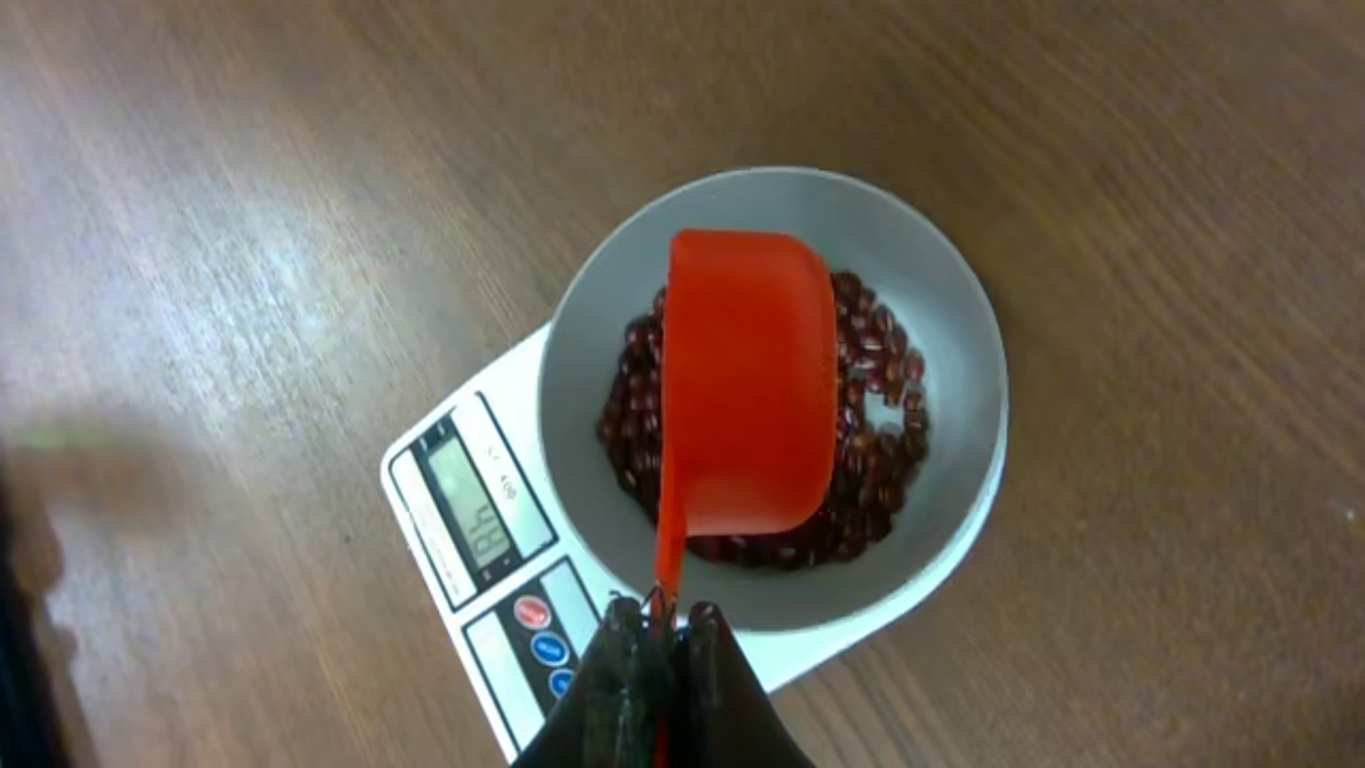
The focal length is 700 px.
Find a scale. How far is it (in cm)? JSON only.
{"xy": [519, 583], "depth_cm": 25.7}
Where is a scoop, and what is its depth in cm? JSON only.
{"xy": [751, 374], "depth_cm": 11.0}
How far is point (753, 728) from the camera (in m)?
0.060
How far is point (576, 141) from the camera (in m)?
0.305
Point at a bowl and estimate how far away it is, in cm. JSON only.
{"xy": [864, 231], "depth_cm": 18.9}
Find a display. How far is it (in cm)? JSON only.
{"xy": [466, 498], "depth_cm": 26.9}
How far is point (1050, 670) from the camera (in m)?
0.222
